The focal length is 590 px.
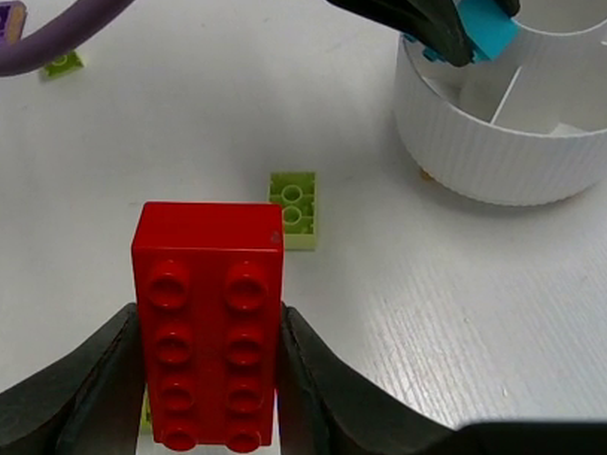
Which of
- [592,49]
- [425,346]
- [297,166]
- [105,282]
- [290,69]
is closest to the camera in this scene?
[592,49]

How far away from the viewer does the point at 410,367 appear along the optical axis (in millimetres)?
349

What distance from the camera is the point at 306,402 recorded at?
8.8 cm

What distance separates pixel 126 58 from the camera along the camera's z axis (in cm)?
47.6

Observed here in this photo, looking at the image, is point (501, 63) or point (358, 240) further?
point (358, 240)

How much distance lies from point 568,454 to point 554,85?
0.339 meters

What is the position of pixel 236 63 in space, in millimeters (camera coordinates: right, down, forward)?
(-54, -130, 466)

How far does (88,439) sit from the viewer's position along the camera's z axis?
8.3 centimetres

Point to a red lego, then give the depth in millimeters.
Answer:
(208, 321), 126 millimeters

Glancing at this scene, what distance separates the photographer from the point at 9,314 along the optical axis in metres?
0.377

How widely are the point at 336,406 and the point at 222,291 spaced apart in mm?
45

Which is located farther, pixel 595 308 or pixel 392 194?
pixel 392 194

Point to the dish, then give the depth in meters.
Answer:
(536, 157), 0.322 meters

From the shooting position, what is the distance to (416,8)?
0.825 ft

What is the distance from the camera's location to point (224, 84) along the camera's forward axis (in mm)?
456

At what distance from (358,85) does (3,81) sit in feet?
0.972

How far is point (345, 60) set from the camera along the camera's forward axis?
1.508 ft

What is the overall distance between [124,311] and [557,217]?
0.325 m

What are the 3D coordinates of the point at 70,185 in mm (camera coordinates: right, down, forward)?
(-174, -32, 422)
